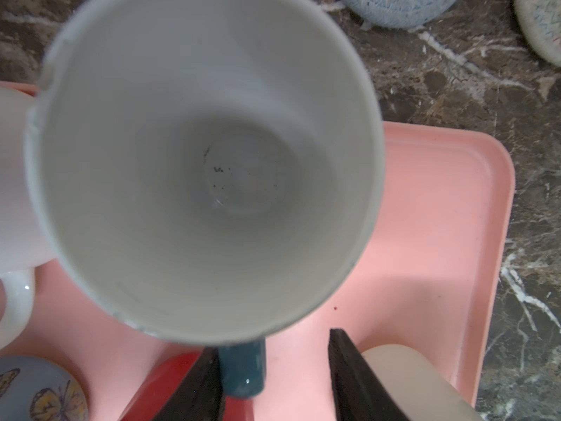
Let me know the depth of the point at (457, 240).
Options: 7 inches | 15 inches | 3 inches | 1 inch
7 inches

If you stretched a string from the point at (178, 377) straight to the point at (340, 374), how long would it be?
Options: 3 inches | 4 inches | 7 inches
4 inches

depth of the point at (534, 120)
Options: 7 inches | 1 inch | 4 inches | 2 inches
7 inches

For the point at (340, 374) and the point at (435, 242), whose distance to the camera is larger?
Options: the point at (340, 374) | the point at (435, 242)
the point at (435, 242)

Does the camera see the point at (178, 377) from a shorter distance than the point at (395, 347)?
Options: No | Yes
Yes

What's the distance between the point at (435, 242) and the point at (425, 322)?
Options: 2 inches | 1 inch
2 inches

